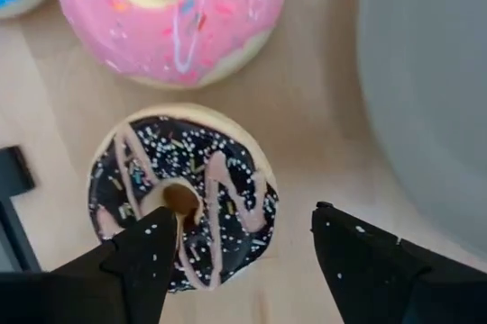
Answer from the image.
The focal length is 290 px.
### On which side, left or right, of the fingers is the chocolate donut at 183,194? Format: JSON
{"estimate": "left"}

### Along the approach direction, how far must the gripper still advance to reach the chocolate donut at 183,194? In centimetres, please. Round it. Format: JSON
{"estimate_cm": 1}

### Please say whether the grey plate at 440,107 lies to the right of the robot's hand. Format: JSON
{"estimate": true}

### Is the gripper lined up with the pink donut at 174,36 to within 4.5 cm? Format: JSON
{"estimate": false}

